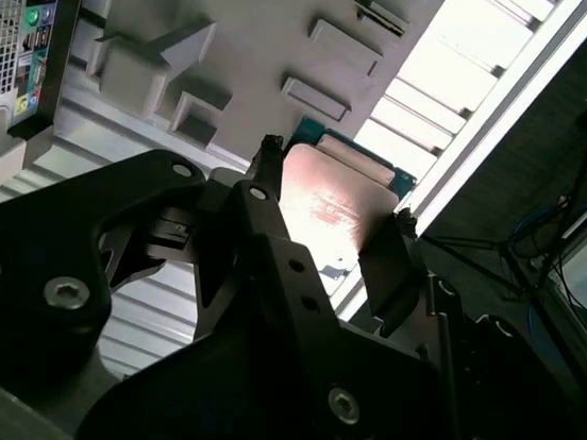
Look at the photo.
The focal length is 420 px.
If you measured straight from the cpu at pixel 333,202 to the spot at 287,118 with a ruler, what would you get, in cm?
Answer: 23.2cm
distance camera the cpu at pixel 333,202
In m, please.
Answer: 0.145m
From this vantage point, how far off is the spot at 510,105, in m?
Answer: 0.350m
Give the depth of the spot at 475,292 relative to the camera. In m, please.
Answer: 1.493m
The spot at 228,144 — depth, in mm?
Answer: 378mm
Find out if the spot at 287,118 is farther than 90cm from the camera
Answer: no
